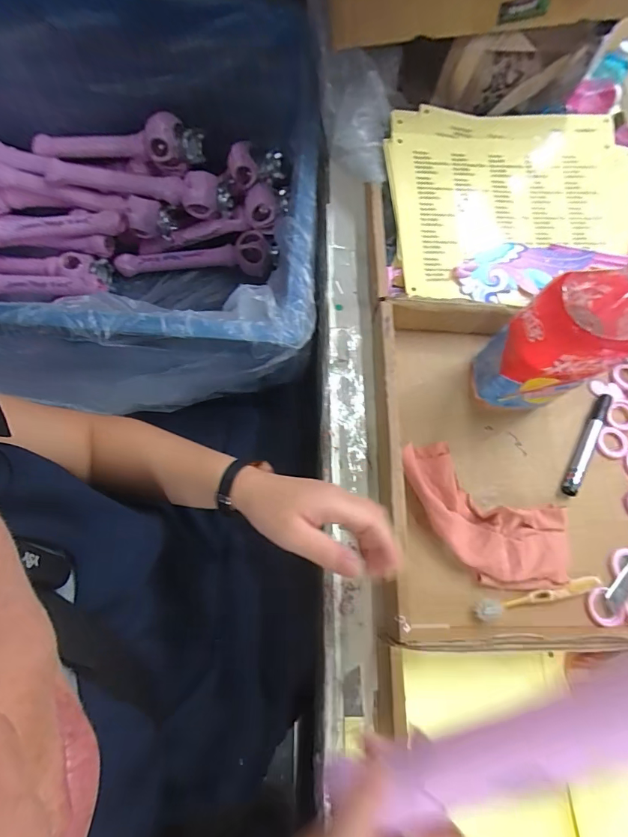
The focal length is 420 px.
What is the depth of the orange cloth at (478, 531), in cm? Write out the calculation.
Edge pixels: (406, 482), (569, 568)
True size across the line of sight ≈ 18.8 cm
Size in pixels = √((569 - 406)² + (568 - 482)²) = 184 px
Distance = focal length · true size / size in pixels = 420 · 18.8 / 184 = 42.9 cm
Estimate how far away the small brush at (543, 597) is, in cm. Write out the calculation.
Edge pixels: (474, 614), (599, 579)
True size across the line of sight ≈ 13.0 cm
Size in pixels = √((599 - 474)² + (614 - 579)²) = 130 px
Distance = focal length · true size / size in pixels = 420 · 13.0 / 130 = 42.0 cm
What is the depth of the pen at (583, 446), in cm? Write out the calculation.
Edge pixels: (606, 394), (565, 497)
True size across the line of sight ≈ 12.5 cm
Size in pixels = √((606 - 565)² + (497 - 394)²) = 111 px
Distance = focal length · true size / size in pixels = 420 · 12.5 / 111 = 47.3 cm
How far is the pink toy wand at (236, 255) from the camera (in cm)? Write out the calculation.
Edge pixels: (113, 260), (274, 262)
True size across the line of sight ≈ 35.1 cm
Size in pixels = √((274 - 113)² + (262 - 260)²) = 161 px
Distance = focal length · true size / size in pixels = 420 · 35.1 / 161 = 91.6 cm
